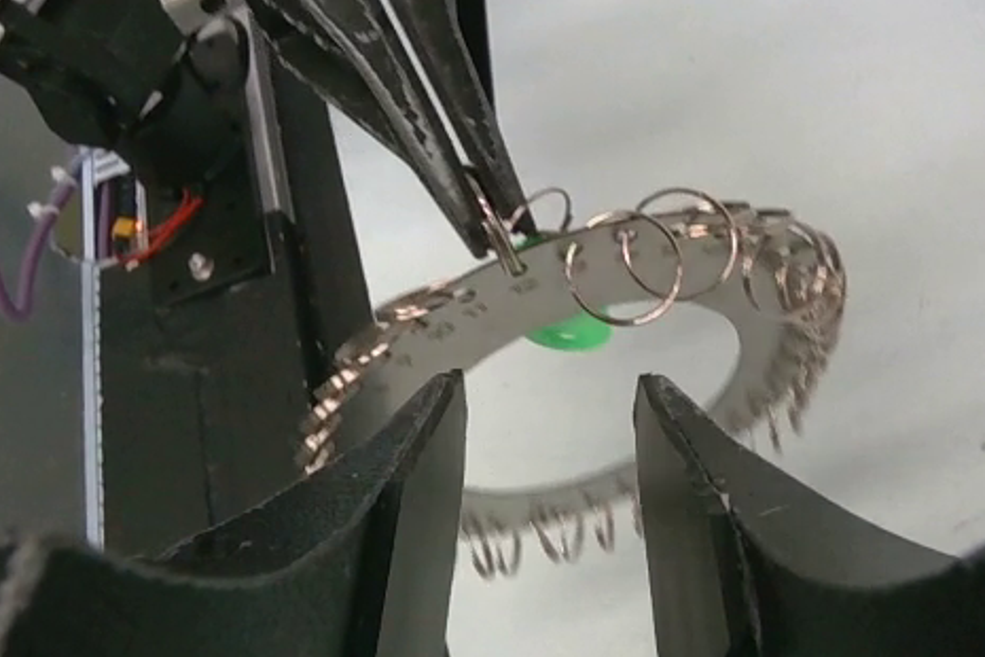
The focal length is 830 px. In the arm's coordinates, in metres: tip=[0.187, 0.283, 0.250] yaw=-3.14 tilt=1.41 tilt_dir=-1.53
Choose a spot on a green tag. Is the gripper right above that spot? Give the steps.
Green tag: at (581, 333)
Where the gripper would land: (666, 606)
Offset right in the image ≈ 0.003 m
Offset up in the image ≈ 0.022 m
Image right, in the arm's axes = (cos(yaw), sin(yaw)) = (cos(-3.14), sin(-3.14)) = (-1.000, -0.002)
Image up, in the arm's axes = (-sin(yaw), cos(yaw)) = (0.002, -1.000)
Move = offset right · image right + offset up · image up = 0.003 · (-1.000, -0.002) + 0.022 · (0.002, -1.000) = (-0.003, -0.022) m
Goal = tip + move = (0.187, 0.283) + (-0.003, -0.022) = (0.184, 0.261) m
Distance to move = √((-0.003)² + (-0.022)²) = 0.022 m
Lined up (within 0.02 m)? 0.022 ≥ 0.02, so no
